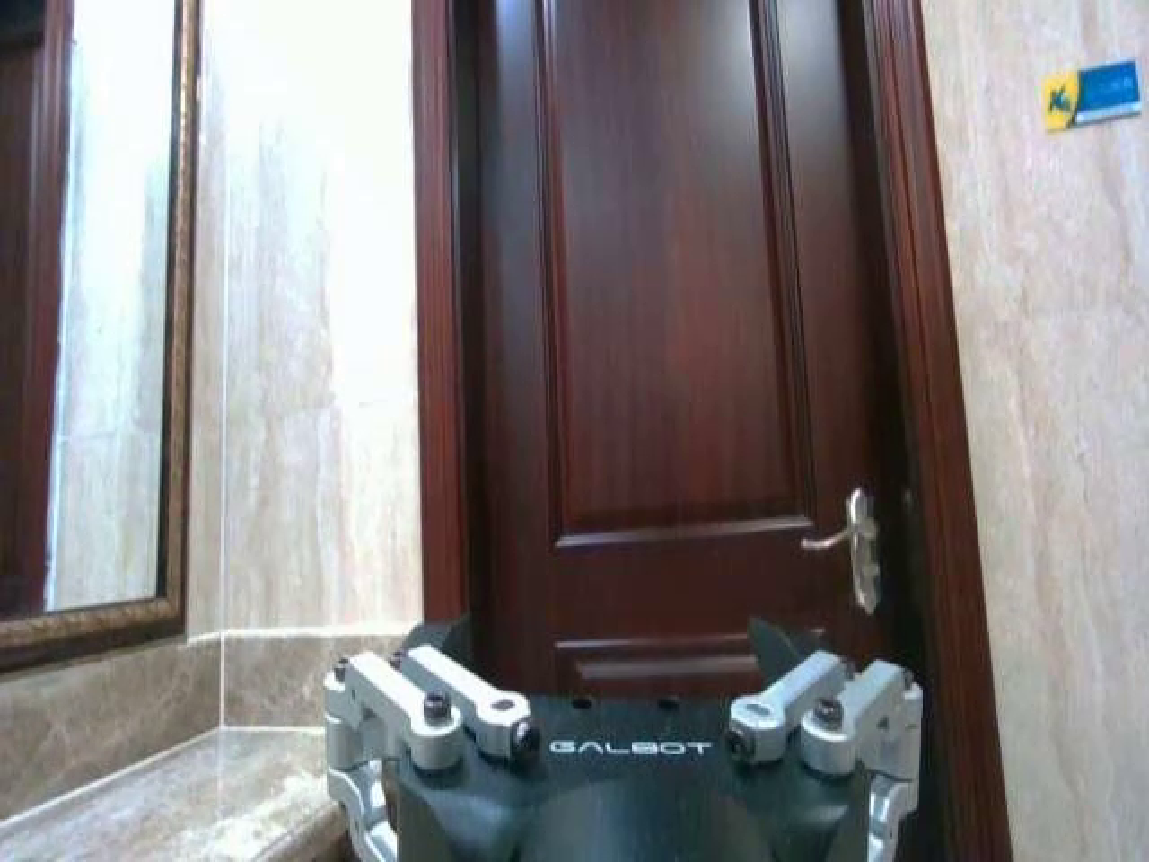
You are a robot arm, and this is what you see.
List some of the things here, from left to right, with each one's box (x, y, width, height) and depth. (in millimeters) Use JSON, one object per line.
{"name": "brown framed mirror", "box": [0, 0, 199, 672], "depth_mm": 1130}
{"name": "dark brown wooden door", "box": [465, 0, 429, 693], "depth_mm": 1023}
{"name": "blue and yellow sign", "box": [1043, 61, 99, 70], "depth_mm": 848}

